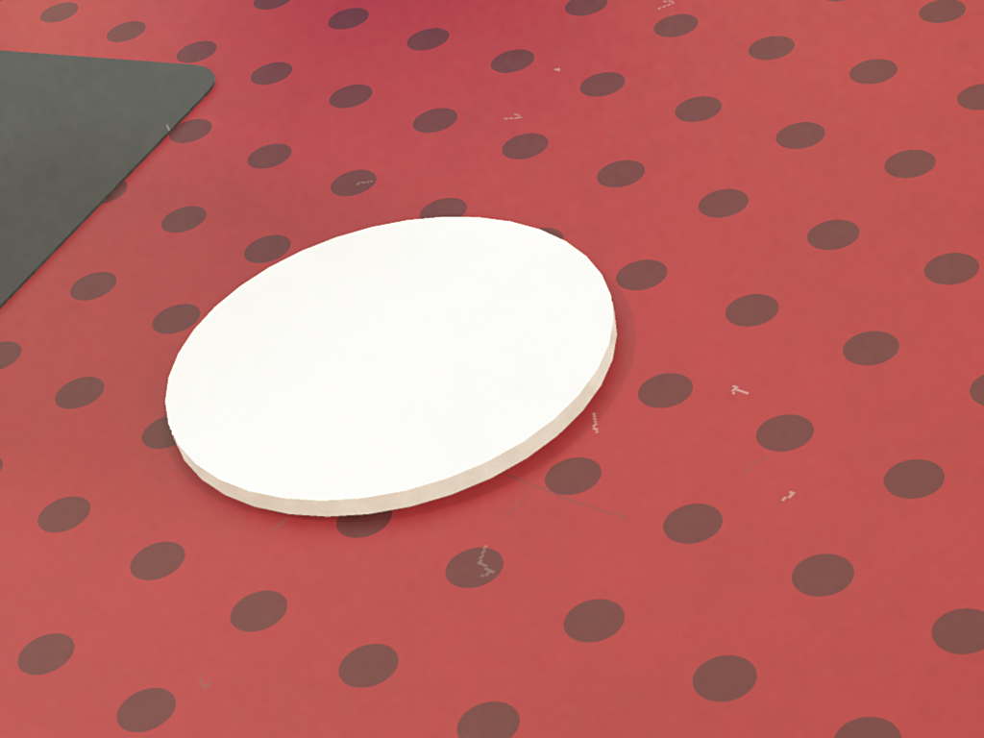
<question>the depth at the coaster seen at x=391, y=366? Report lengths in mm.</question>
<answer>469 millimetres</answer>
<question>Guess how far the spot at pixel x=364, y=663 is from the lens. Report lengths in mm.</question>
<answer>409 millimetres</answer>
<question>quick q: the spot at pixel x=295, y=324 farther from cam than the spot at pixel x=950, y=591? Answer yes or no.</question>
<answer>yes</answer>
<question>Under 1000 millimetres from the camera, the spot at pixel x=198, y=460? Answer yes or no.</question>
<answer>yes</answer>
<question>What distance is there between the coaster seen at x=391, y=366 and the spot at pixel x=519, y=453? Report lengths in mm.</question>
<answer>40 millimetres</answer>
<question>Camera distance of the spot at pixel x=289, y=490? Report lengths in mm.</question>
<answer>445 millimetres</answer>
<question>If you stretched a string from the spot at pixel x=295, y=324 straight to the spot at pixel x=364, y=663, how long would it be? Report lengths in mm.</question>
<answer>101 millimetres</answer>
